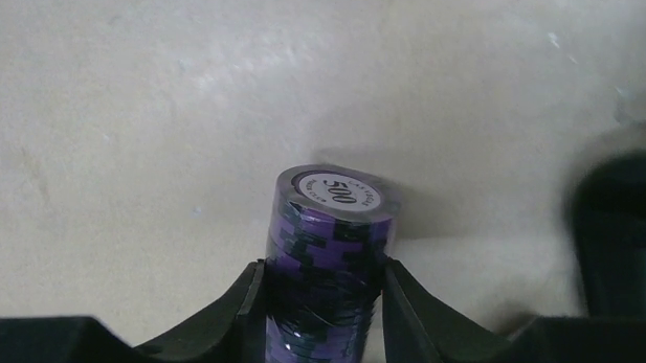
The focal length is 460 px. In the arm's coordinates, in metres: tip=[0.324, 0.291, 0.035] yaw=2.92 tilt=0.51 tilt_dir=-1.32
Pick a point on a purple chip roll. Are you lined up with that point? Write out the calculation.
Purple chip roll: at (333, 235)
Going straight down, the gripper lands at: (327, 269)
Error right in the image ~ 0.007 m
Error up in the image ~ 0.021 m
Image right, in the arm's axes = (cos(yaw), sin(yaw)) = (cos(2.92), sin(2.92)) = (-0.976, 0.220)
Image up, in the arm's axes = (-sin(yaw), cos(yaw)) = (-0.220, -0.976)
Move = error right * image right + error up * image up = 0.007 * (-0.976, 0.220) + 0.021 * (-0.220, -0.976) = (-0.011, -0.019) m
Target = tip + move = (0.324, 0.291) + (-0.011, -0.019) = (0.313, 0.272) m
Distance to move = sqrt((-0.011)**2 + (-0.019)**2) = 0.022 m
Lined up (within 0.02 m)? 0.022 >= 0.02, so no
